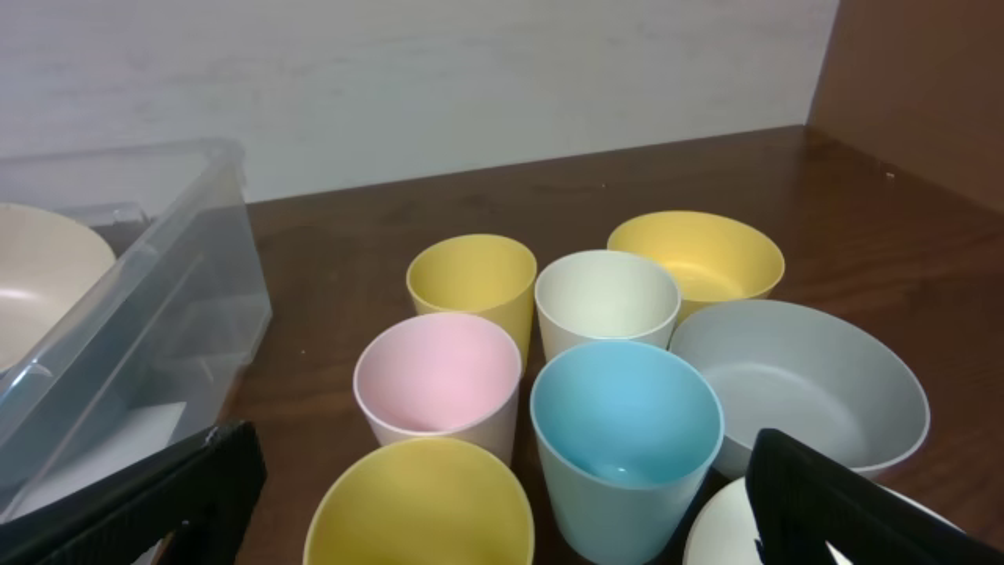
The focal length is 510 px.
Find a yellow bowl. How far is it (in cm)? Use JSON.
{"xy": [472, 275], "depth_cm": 33.4}
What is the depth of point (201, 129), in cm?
53.2
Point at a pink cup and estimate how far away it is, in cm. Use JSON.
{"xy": [441, 366], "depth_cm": 27.5}
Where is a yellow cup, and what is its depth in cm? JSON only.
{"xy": [427, 504], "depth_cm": 21.1}
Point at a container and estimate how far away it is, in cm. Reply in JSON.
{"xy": [116, 386], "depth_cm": 22.7}
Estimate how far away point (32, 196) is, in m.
0.356
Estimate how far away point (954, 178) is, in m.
0.502
